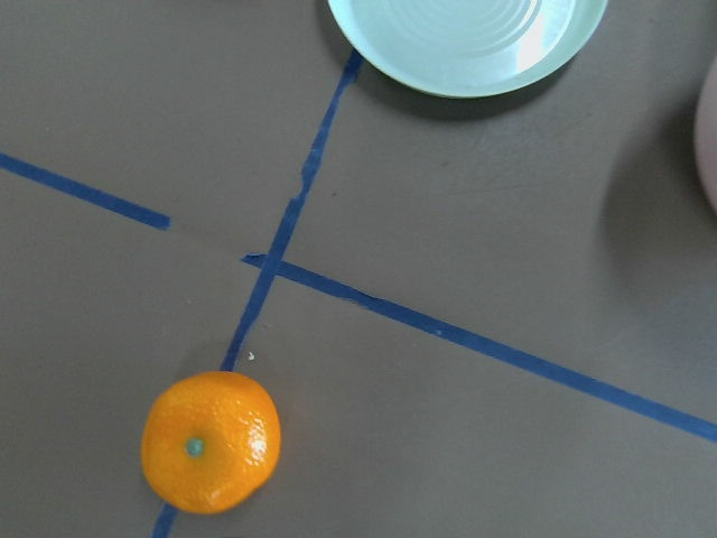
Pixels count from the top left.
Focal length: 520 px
Q: Depth estimate for the spot at pixel x=213, y=507, please. Roughly is fine.
A: 27 cm
Q: What's the distance between the spot at pixel x=483, y=470 and the spot at pixel x=313, y=130? Roughly is fine.
A: 23 cm
Q: Q: distance between the spot at pixel x=556, y=479 and the spot at pixel x=476, y=57? Roughly is fine.
A: 26 cm
Q: How much distance lies between the spot at pixel x=188, y=26 and the spot at pixel x=213, y=507, point to point? Roughly is fine.
A: 30 cm
Q: Tell me how far into the scene the spot at pixel x=379, y=319 sits, measured from the camera. Roughly is fine.
A: 31 cm
Q: the depth at the spot at pixel x=188, y=26? Roughly is fine.
A: 35 cm
Q: The spot at pixel x=556, y=479 — depth? Roughly is fine.
A: 30 cm
Q: The spot at pixel x=483, y=470 — depth? Roughly is fine.
A: 30 cm
